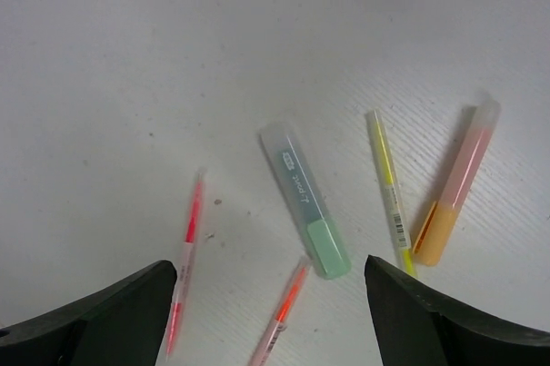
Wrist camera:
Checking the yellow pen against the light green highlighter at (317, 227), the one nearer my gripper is the light green highlighter.
